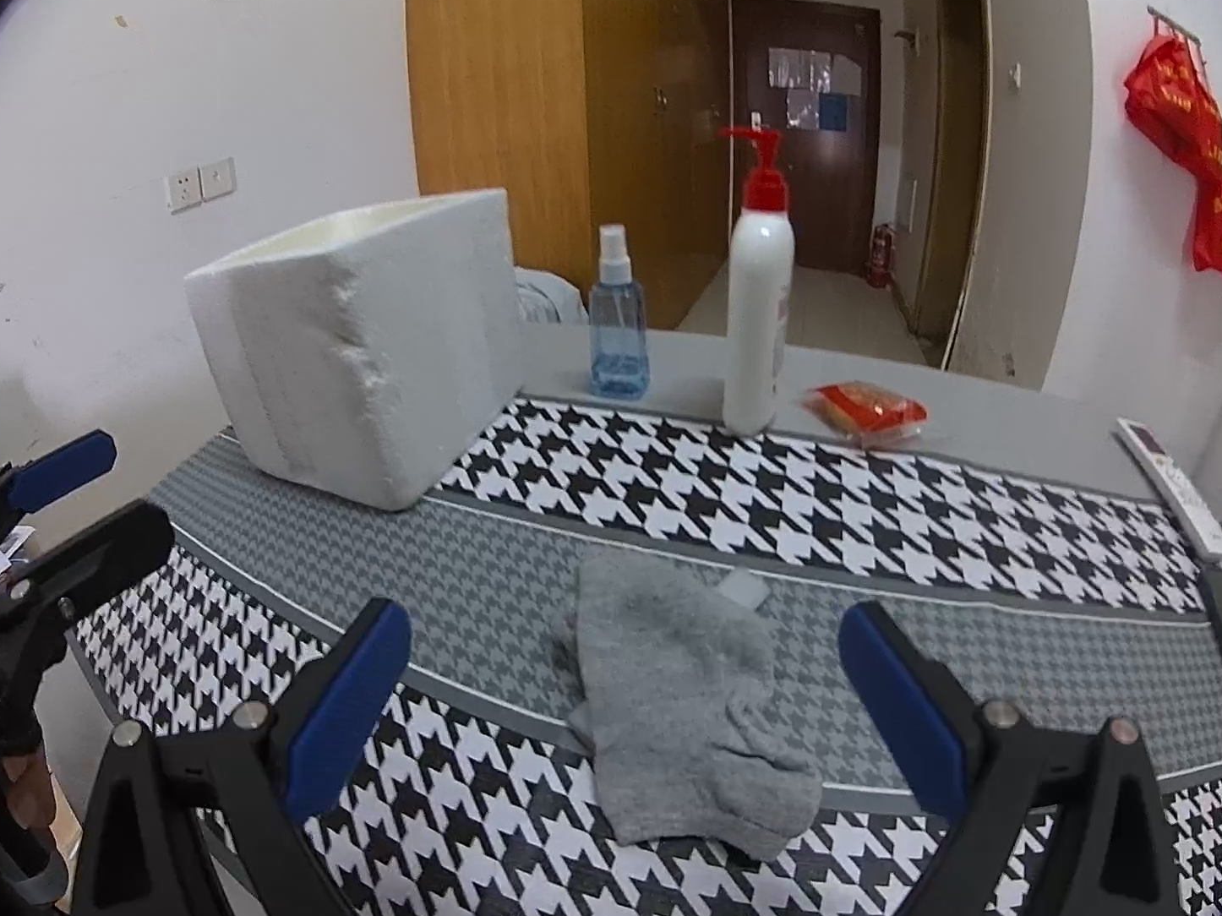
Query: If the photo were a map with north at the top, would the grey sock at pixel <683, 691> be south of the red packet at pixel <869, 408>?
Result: Yes.
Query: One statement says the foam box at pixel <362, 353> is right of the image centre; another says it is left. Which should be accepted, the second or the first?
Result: The second.
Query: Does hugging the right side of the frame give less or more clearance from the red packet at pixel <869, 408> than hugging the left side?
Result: Less.
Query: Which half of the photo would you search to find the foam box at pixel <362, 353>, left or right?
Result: Left.
